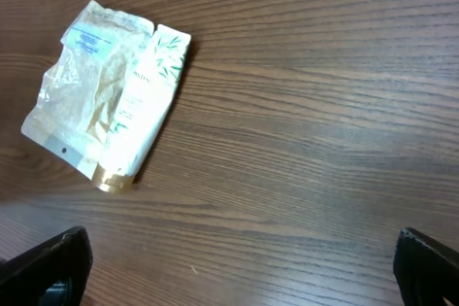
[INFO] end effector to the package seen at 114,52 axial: 13.1 in
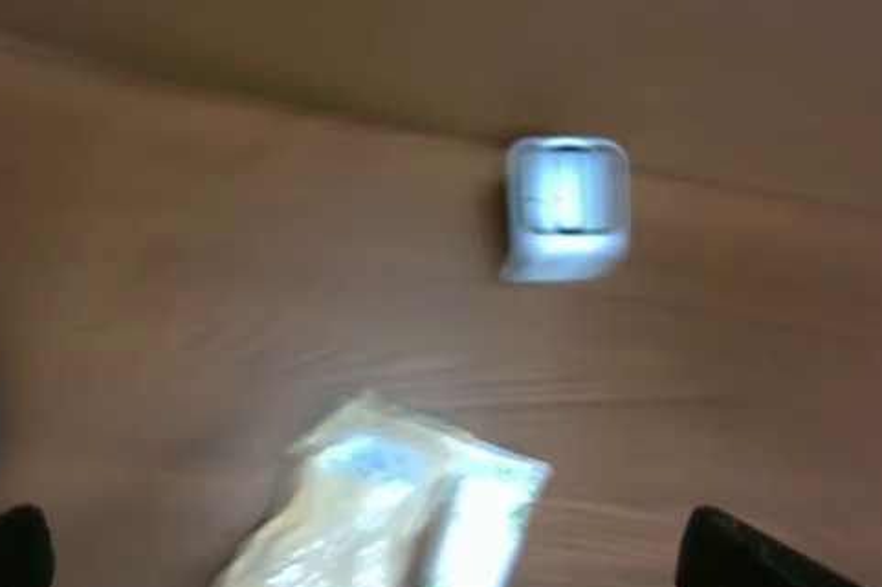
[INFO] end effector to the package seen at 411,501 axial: 12.4 in
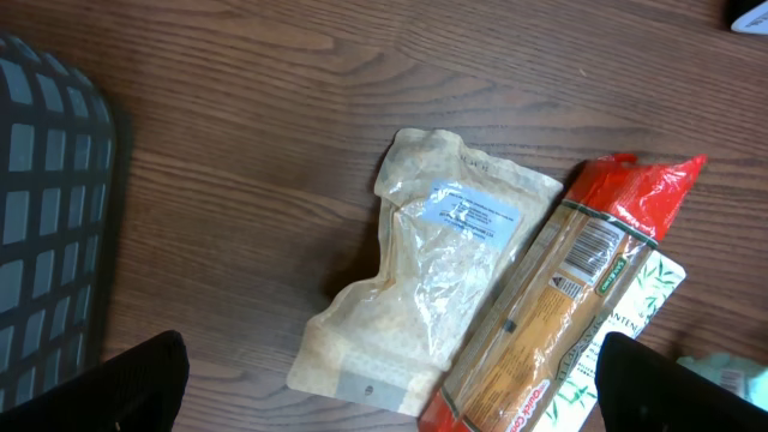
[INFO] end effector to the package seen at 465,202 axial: 7.4 in
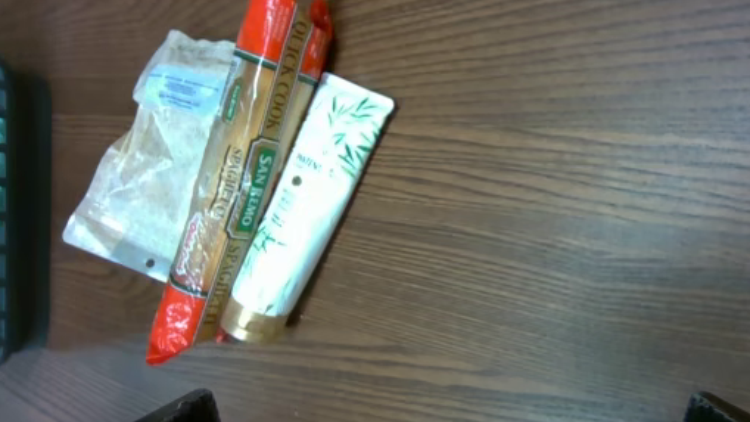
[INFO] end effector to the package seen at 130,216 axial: 12.8 in
